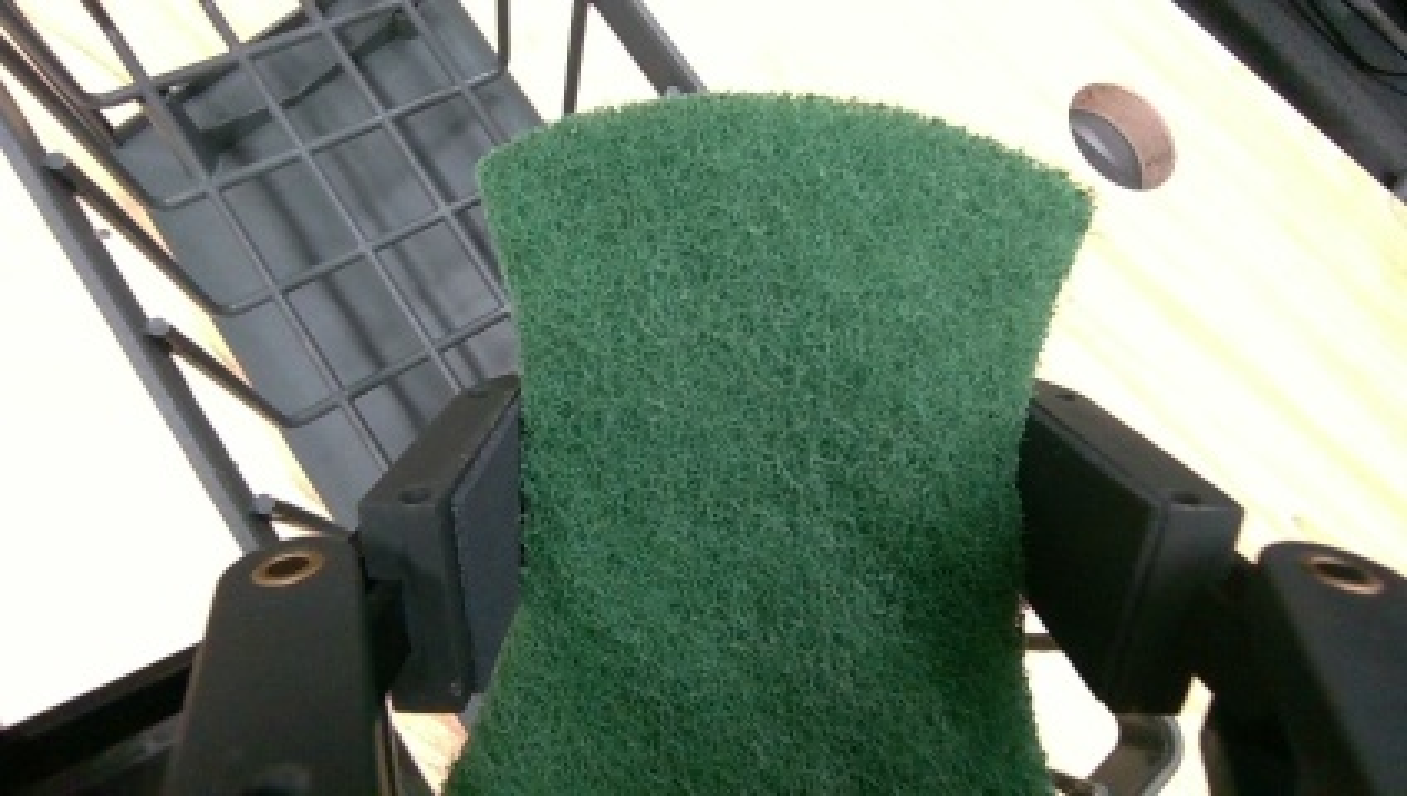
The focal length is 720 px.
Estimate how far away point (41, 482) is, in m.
0.17
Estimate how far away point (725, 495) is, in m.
0.08
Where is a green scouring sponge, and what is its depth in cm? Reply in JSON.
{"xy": [788, 257], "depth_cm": 7.9}
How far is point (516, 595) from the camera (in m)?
0.08
